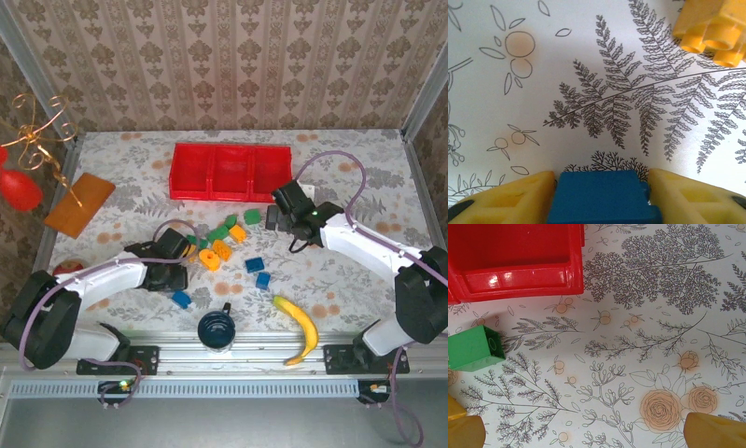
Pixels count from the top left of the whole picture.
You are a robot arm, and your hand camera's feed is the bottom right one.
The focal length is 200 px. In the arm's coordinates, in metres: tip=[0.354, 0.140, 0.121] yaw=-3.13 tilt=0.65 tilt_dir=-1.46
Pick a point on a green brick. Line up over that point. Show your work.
Green brick: at (472, 348)
Where the gripper would land: (592, 407)
Gap right in the image ≈ -0.105 m
Gap up in the image ≈ 0.055 m
Image right, in the arm's axes = (cos(yaw), sin(yaw)) = (cos(-3.13), sin(-3.13)) = (-1.000, -0.012)
Image up, in the arm's axes = (-sin(yaw), cos(yaw)) = (0.012, -1.000)
Move = gap right × image right + gap up × image up = -0.105 × (-1.000, -0.012) + 0.055 × (0.012, -1.000) = (0.106, -0.054) m
Goal = tip + move = (0.354, 0.140) + (0.106, -0.054) = (0.460, 0.086) m
Distance to move = √(0.106² + (-0.054)²) = 0.119 m
Lined up before moving (within 0.02 m)? 0.119 ≥ 0.02, so no
